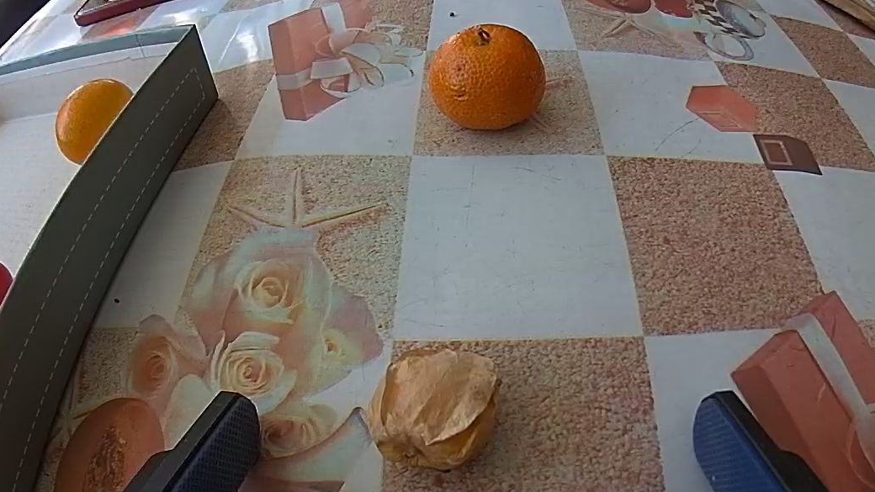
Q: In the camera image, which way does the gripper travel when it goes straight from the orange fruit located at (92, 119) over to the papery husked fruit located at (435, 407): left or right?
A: Right.
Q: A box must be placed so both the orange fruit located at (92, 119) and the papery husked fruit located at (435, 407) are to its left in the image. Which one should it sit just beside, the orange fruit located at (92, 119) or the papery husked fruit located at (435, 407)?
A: The papery husked fruit.
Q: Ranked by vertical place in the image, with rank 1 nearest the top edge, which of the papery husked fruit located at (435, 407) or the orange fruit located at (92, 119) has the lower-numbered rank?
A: The orange fruit.
